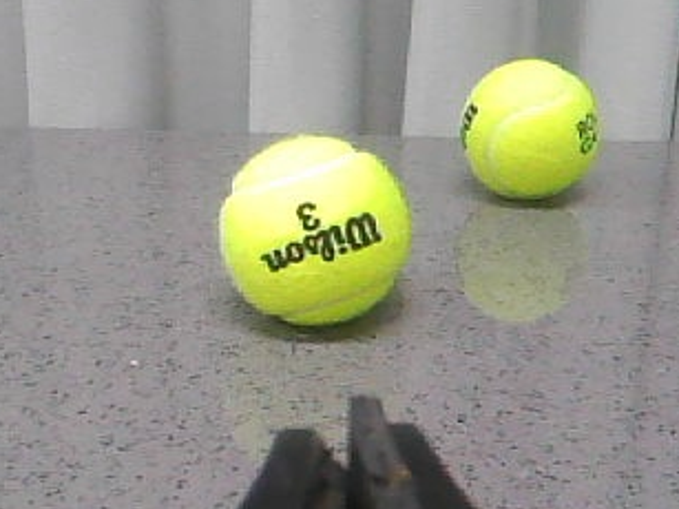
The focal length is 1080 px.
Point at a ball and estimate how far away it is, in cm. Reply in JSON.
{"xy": [312, 222], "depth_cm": 36.5}
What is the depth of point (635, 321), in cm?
40.2
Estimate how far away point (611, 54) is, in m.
0.65
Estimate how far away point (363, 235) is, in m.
0.37
